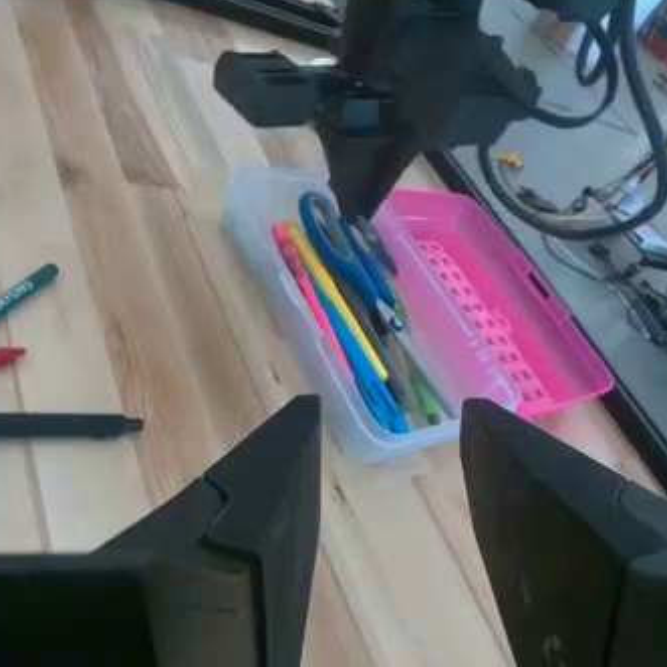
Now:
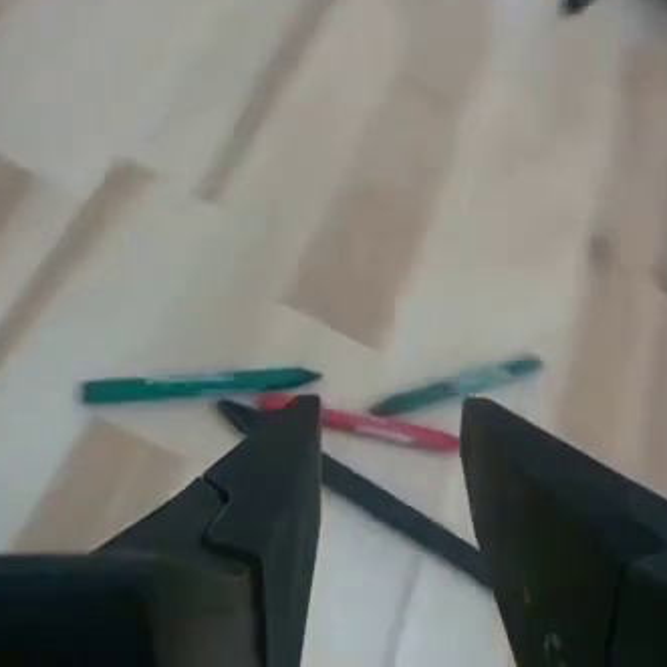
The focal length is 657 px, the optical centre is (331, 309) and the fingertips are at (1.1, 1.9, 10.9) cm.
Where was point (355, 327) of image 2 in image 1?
out of view
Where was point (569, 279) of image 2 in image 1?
[55, 200]
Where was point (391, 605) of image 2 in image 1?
[23, 493]
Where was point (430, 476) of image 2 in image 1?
[0, 387]
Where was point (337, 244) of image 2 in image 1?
out of view
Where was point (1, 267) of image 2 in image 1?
out of view
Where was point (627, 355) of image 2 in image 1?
[127, 235]
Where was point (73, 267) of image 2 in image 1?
out of view
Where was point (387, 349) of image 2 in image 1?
out of view
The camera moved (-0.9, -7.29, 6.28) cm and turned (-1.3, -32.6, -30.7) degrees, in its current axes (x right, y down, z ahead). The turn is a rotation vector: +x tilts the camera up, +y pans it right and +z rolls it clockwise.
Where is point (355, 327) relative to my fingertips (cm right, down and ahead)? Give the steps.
Same point in image 1: out of view, so can't triangulate
Depth ≈ 27.8 cm
Right of the camera = (x − centre x) × depth / focal length = (355 − 331) × 27.8 / 657 = 1.0 cm
Down from the camera = (y − centre y) × depth / focal length = (327 − 309) × 27.8 / 657 = 0.8 cm
Offset = (right, down, depth) − fingertips = (1.0, 0.8, 27.8) − (1.1, 1.9, 10.9) = (-0.1, -1.1, 16.9) cm
Would closing now pinch that exact spot? no
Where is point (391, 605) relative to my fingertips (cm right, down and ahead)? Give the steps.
Same point in image 1: (23, 493)
Lens distortion: small
Corrected for the turn = (23, 493) rotated by (1.3, 32.6, 30.7) degrees = (361, 389)
Disparity in y = 389 − 605 = -216 px
Pixels from centre = 389 − 309 = 80 px
Depth = (focal length × move down − pixels from centre × move ahead) / disparity = (657 × (-7.29) − 80 × 6.28) / (-216) = (-4789.53 − 502.4) / (-216) = -5291.93 / (-216) = 24.5 cm
Right of the camera = (x − centre x) × depth / focal length = (391 − 331) × 24.5 / 657 = 2.2 cm
Down from the camera = (y − centre y) × depth / focal length = (605 − 309) × 24.5 / 657 = 11.0 cm
Offset = (right, down, depth) − fingertips = (2.2, 11.0, 24.5) − (1.1, 1.9, 10.9) = (1.1, 9.1, 13.6) cm
Would closing now pinch that exact spot? no
